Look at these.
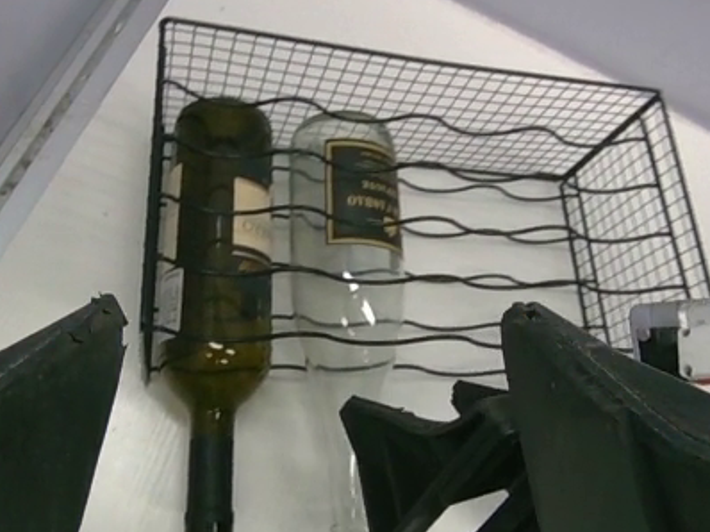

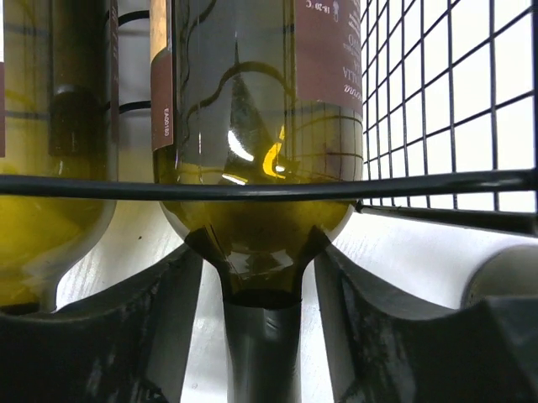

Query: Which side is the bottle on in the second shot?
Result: left
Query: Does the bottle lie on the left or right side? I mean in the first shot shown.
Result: left
